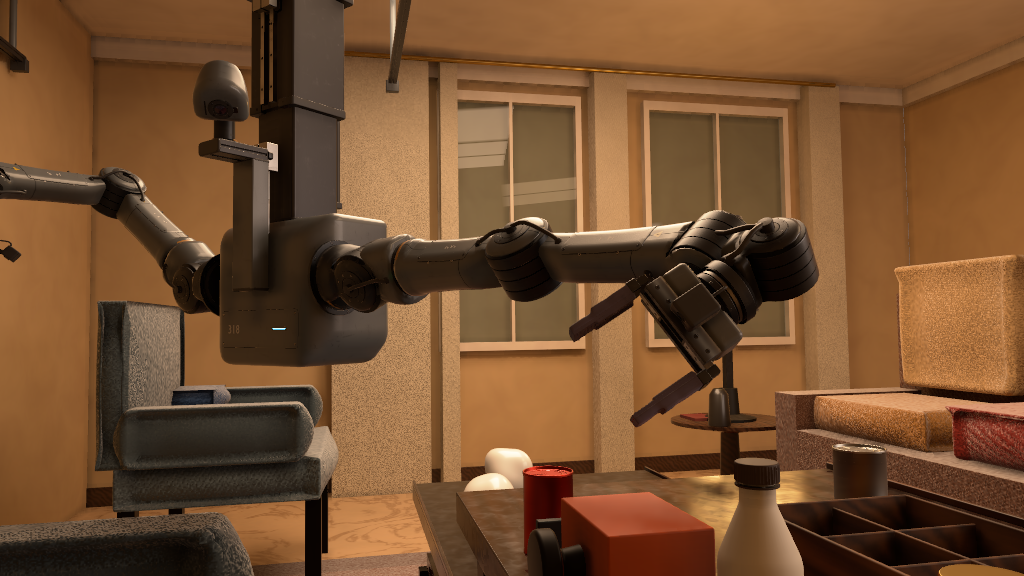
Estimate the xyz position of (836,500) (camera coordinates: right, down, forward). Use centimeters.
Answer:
(40.3, 26.4, 89.8)

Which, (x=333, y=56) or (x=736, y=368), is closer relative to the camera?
(x=333, y=56)

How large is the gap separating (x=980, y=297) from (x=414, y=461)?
3.364 metres

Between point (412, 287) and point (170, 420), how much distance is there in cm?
197.3

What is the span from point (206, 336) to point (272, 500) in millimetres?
2335

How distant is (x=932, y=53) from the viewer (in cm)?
515.1

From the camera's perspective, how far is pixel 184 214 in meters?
4.759

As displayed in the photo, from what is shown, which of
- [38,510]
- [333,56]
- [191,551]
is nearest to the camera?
[191,551]

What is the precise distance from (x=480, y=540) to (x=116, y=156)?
4631 millimetres

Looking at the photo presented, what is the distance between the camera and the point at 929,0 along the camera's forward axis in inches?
169.01

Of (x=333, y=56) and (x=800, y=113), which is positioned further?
(x=800, y=113)

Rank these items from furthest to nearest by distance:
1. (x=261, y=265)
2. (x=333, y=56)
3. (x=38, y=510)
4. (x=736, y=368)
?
(x=736, y=368) > (x=38, y=510) > (x=333, y=56) > (x=261, y=265)

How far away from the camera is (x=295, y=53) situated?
1.338 metres

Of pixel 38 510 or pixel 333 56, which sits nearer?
pixel 333 56

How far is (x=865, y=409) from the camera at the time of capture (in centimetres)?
317.8

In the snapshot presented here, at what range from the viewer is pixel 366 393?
4783 millimetres

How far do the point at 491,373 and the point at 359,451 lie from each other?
1050mm

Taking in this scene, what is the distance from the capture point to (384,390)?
480.9 centimetres

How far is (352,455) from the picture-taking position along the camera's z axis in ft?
15.563

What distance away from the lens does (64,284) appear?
4206 mm

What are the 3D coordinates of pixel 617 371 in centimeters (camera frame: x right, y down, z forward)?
(75.4, 59.6, 516.5)

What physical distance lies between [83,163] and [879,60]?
5.479 metres

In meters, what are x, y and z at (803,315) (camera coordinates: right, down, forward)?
(2.297, 0.217, 5.698)
